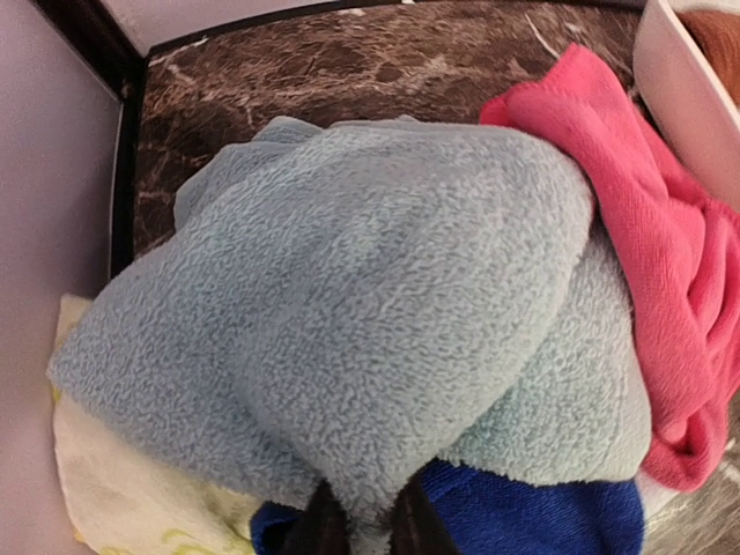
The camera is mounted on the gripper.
What's the distance to the pink towel at (655, 231) from the camera position? Tell me briefly.
3.7 inches.
Is the pale yellow towel at (128, 486) farther from the camera than the pale blue towel at (347, 312)? Return a boolean.
true
Compare the depth of the surface at (113, 453) and the royal blue towel at (533, 516); which is closer to the camera? Answer in a sentence.
Pretty sure it's the royal blue towel at (533, 516).
Depth of the surface at (149, 507) from the viewer? Answer in a sentence.
It's roughly 5.7 inches from the lens.
Can you tell how much farther the camera is from the surface at (656, 183) than from the surface at (221, 448)? Answer in a sentence.
That's about 1.8 inches.
What is the distance between the camera and the surface at (439, 234)? Tell me briefly.
3.8 inches from the camera.
Find the real distance, not the image one, between the pink towel at (655, 231) and the pale yellow towel at (128, 486). Tell me briefly.
Estimated: 9.0 inches.
Give me the range from the camera to the surface at (184, 342). Tell me briefly.
Close to 4.1 inches.
